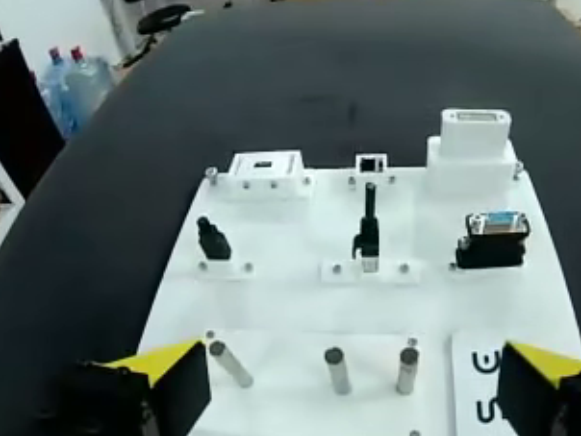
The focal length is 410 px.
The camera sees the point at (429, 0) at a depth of sixty centimetres.
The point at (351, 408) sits eighteen centimetres from the camera.
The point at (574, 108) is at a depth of thirty-two centimetres.
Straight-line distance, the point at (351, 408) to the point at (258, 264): eleven centimetres.
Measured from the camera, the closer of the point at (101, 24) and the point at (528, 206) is the point at (528, 206).
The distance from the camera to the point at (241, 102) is forty-two centimetres.
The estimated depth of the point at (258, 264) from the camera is twenty-six centimetres.
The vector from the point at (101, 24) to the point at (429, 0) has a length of two hundred forty-three centimetres.
